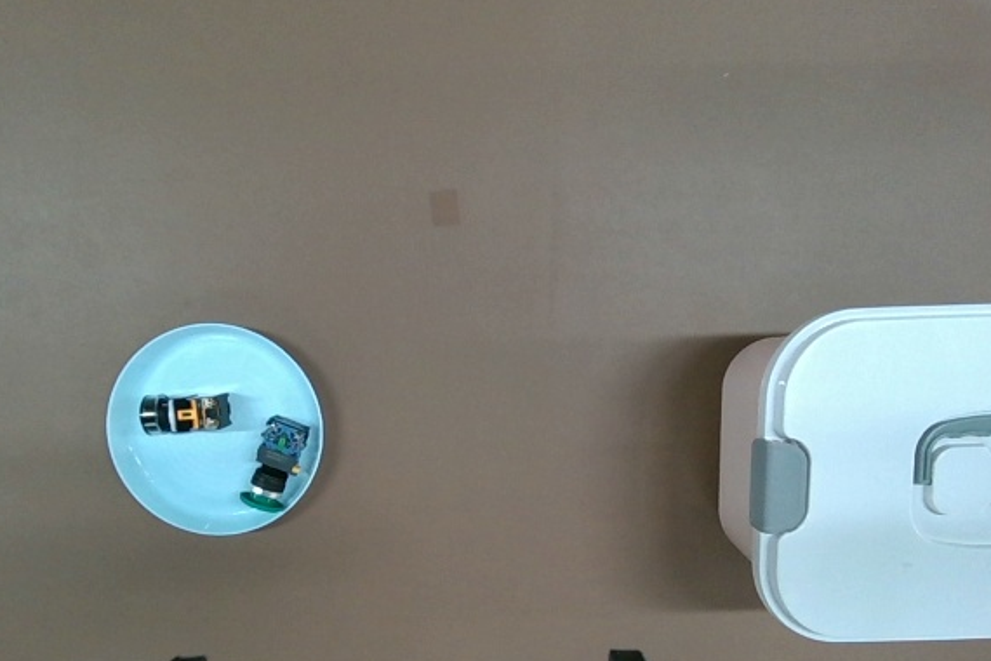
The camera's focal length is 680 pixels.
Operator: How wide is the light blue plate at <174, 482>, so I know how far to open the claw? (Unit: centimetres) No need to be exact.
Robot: Maybe 19 cm.
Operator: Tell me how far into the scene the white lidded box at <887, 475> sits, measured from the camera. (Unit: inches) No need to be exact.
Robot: 18 in or so.
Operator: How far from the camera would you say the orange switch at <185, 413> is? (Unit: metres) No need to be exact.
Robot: It's roughly 0.56 m from the lens.
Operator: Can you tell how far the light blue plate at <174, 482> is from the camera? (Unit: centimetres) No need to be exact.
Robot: Depth: 60 cm.
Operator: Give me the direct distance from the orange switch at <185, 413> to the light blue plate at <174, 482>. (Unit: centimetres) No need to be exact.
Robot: The distance is about 8 cm.
